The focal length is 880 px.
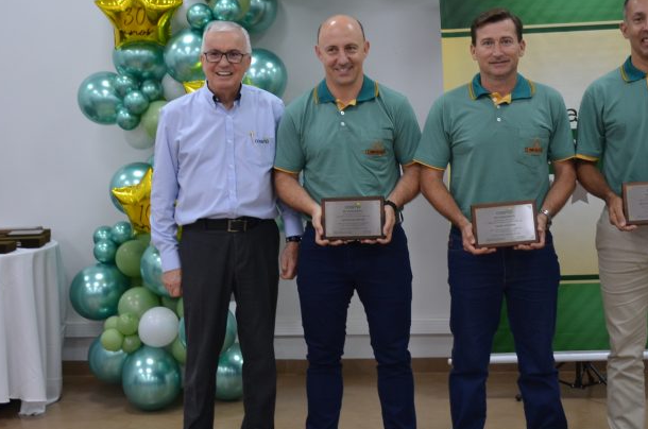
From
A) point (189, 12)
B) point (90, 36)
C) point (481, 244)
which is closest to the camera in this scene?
point (481, 244)

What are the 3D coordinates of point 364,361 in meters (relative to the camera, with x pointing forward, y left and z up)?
(5.01, -0.23, -0.83)

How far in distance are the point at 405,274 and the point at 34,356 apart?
217 centimetres

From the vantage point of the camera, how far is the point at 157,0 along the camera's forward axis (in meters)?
4.28

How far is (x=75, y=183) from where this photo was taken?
5.13 meters

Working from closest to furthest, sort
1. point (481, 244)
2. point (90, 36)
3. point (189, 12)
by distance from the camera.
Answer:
point (481, 244), point (189, 12), point (90, 36)

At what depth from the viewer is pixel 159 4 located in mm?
4275

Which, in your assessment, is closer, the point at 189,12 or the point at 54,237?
the point at 189,12

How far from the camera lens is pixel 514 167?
9.74 ft

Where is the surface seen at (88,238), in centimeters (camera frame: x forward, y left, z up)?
(515, 134, -13)

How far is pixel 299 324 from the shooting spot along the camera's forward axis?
16.5 feet

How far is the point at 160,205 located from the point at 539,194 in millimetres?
1371

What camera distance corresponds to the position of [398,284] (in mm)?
3152

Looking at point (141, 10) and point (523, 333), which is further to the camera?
point (141, 10)

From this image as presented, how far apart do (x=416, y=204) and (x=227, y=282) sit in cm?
189

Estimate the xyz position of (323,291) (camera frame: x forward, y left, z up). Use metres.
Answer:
(3.17, 0.00, -0.27)

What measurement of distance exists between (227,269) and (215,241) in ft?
0.37

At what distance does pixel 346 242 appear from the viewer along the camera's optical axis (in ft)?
10.2

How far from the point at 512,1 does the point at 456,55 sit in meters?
0.38

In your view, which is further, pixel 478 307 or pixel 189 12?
pixel 189 12

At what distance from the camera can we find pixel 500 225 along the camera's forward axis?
2.88 m

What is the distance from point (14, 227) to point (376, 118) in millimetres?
2862

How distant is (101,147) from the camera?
16.7 ft
